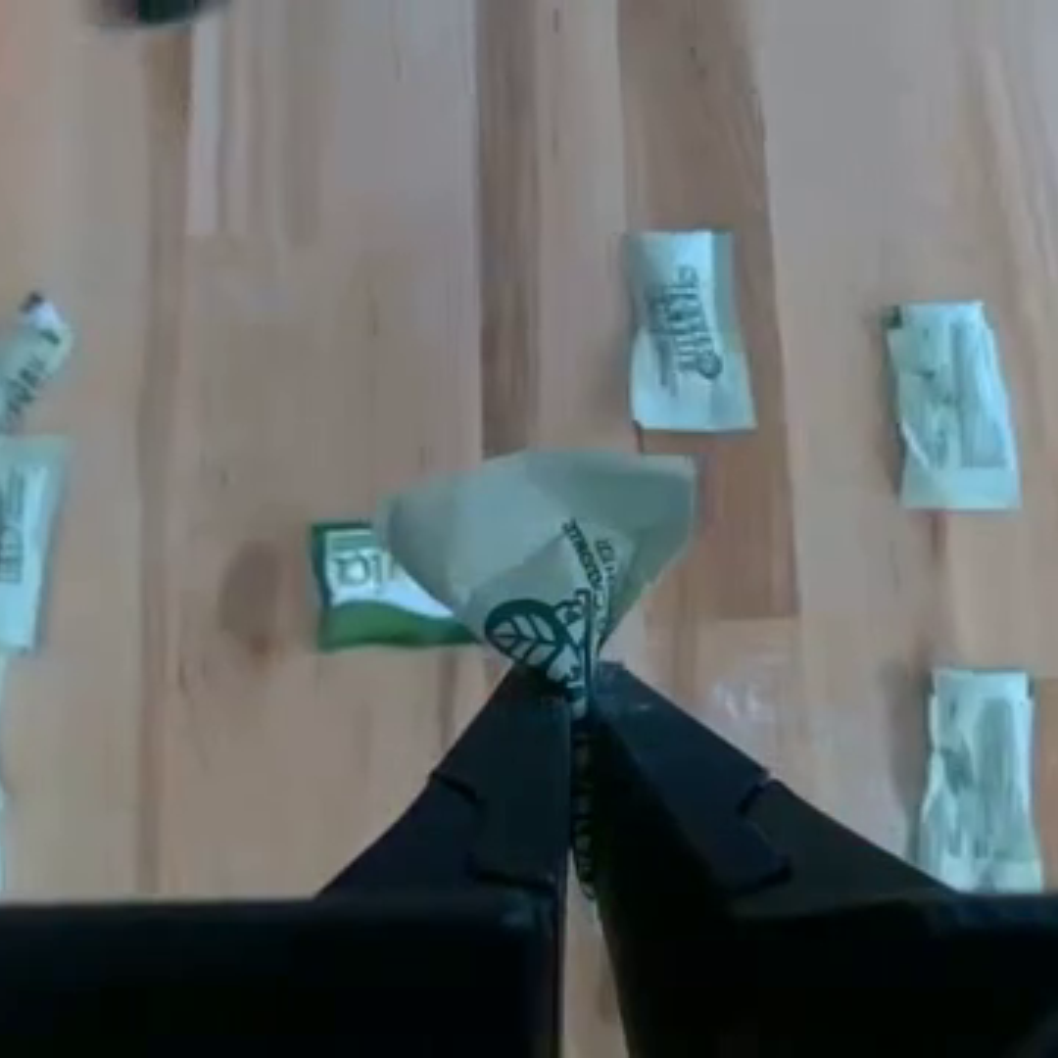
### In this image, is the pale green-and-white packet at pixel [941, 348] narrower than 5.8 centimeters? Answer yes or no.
yes

